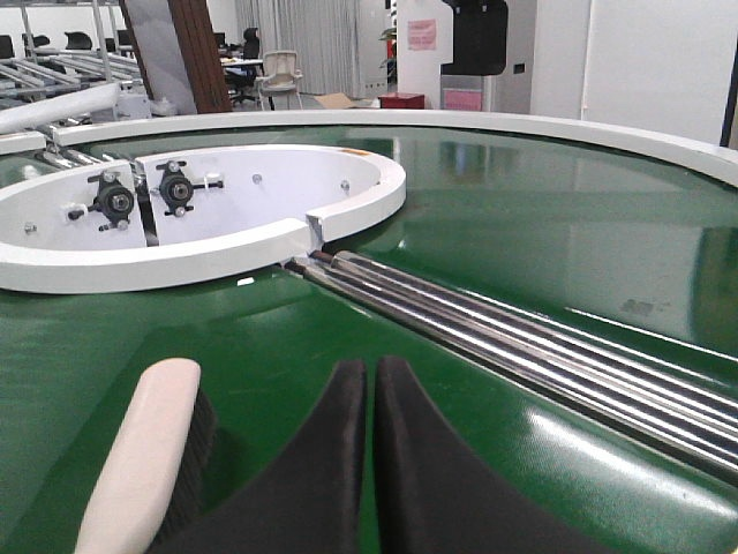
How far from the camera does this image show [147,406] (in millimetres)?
318

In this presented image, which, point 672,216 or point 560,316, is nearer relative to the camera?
point 560,316

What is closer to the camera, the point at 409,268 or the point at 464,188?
the point at 409,268

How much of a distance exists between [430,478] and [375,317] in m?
0.448

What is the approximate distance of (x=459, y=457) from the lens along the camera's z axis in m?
0.082

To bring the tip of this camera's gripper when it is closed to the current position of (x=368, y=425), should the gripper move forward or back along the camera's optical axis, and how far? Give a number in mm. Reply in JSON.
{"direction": "forward", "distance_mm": 108}

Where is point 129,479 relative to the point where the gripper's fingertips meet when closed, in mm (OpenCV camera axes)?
(-112, 73, 147)

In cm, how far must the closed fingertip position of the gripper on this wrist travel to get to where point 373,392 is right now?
16.5

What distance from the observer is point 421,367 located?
443mm

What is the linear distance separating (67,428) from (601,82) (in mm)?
3555

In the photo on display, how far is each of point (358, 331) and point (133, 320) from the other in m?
0.215

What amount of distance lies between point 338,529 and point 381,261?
0.603m

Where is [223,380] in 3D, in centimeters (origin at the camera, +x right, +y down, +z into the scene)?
(-11.4, 9.4, 44.2)

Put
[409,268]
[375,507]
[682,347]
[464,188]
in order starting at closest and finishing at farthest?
[375,507]
[682,347]
[409,268]
[464,188]

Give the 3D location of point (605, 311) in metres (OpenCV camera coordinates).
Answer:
(0.213, 0.048, 0.522)

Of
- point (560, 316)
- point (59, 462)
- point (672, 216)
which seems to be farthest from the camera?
point (672, 216)

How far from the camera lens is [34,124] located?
1774 mm

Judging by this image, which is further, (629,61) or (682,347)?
(629,61)

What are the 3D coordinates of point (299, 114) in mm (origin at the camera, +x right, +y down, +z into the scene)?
(-207, -418, 1666)

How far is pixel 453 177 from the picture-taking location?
3.344 ft

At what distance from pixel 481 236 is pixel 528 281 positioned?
0.146 meters

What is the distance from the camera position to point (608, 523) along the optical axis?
30.2 centimetres

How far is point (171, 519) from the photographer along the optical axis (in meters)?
0.271

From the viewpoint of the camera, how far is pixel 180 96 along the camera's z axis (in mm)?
2110

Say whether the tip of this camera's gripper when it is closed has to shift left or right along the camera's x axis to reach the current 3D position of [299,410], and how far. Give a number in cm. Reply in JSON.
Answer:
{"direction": "left", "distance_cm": 5.0}

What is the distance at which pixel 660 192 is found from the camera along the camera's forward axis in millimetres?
866

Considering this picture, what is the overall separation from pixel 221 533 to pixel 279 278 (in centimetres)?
56.0
